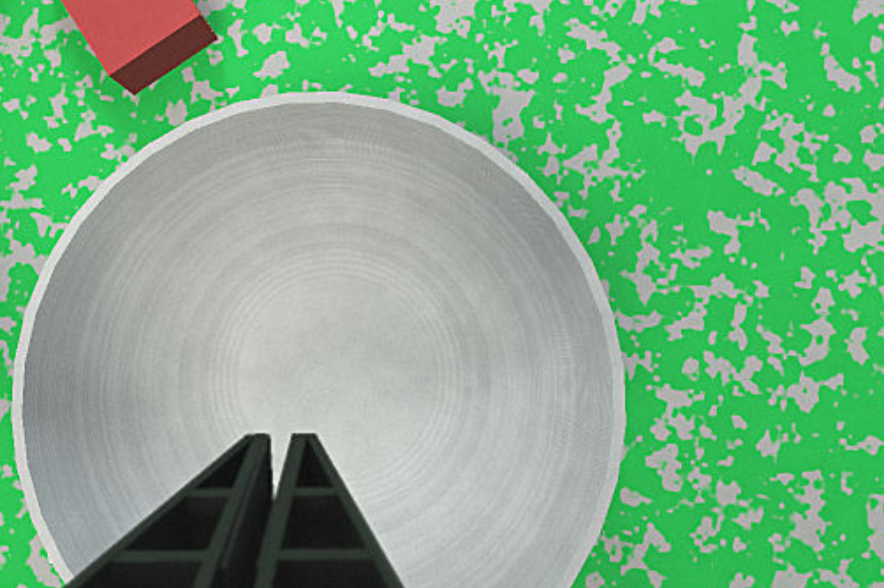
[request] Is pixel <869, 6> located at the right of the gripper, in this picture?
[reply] Yes
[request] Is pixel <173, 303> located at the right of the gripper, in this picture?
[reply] No
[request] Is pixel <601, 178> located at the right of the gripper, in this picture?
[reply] Yes
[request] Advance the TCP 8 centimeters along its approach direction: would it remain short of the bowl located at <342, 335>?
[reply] Yes
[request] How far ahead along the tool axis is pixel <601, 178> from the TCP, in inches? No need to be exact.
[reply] Looks like 5 inches.
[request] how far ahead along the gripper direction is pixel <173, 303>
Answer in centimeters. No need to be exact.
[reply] Approx. 11 centimeters.
